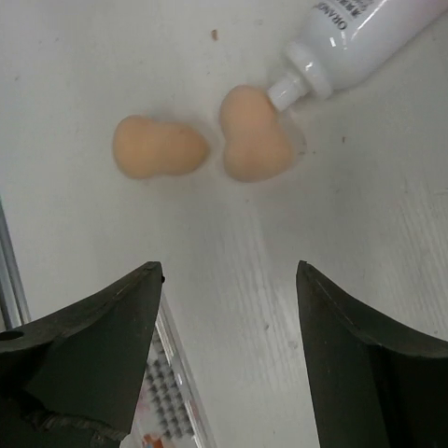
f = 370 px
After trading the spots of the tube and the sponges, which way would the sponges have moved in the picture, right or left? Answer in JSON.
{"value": "right"}

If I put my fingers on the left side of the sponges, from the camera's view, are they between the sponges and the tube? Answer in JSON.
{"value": "no"}

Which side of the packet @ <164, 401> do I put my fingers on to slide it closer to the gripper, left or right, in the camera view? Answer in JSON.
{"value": "left"}

